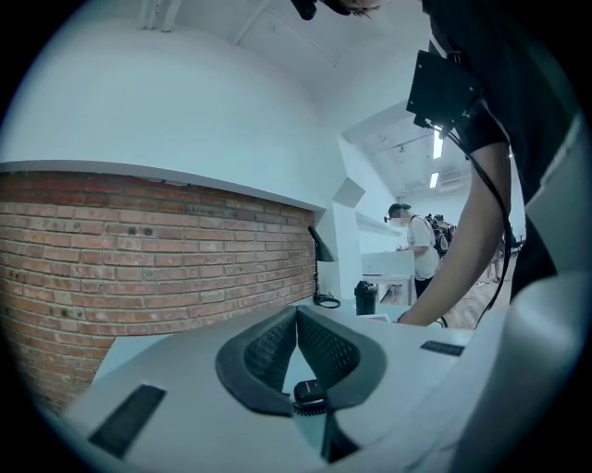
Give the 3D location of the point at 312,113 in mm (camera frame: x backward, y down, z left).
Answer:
(-1225, -1324, -185)

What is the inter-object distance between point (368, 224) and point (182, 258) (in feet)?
7.833

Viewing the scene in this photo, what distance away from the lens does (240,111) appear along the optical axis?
25.10 inches

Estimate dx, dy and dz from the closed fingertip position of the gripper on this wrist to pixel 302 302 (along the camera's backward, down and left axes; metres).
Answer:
(-0.756, 0.394, -0.043)

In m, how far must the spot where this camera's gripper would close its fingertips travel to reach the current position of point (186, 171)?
0.625

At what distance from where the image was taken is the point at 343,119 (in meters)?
1.061

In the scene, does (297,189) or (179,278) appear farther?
(297,189)

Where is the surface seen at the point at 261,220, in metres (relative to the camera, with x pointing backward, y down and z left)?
(-0.803, -0.086, 0.199)

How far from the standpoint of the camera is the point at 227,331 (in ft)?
1.635

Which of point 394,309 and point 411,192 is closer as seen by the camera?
point 394,309

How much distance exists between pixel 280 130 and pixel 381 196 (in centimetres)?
277.6

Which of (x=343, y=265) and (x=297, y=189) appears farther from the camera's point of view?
(x=343, y=265)

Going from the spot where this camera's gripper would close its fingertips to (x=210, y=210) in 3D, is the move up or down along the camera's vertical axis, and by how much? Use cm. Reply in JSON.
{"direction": "up", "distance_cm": 17.4}

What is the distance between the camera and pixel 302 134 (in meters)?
1.017

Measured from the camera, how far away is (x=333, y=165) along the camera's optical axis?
3.321ft

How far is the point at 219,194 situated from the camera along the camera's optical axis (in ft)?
2.134

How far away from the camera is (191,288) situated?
50.8 cm

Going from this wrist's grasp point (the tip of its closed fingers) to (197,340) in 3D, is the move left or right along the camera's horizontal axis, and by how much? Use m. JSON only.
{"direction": "left", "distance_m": 0.387}

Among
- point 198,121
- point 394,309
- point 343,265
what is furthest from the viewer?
point 343,265

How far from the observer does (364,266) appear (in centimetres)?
148.0

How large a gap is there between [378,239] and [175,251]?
318.0cm

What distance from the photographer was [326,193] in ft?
3.457

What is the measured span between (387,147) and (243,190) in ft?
10.692

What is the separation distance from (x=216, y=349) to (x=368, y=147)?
11.666 ft

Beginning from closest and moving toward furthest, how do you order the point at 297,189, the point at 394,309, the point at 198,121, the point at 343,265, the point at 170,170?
the point at 170,170
the point at 198,121
the point at 394,309
the point at 297,189
the point at 343,265

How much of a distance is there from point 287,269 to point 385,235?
10.670ft

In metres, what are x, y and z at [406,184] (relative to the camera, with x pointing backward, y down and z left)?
(-3.907, -1.747, -3.832)
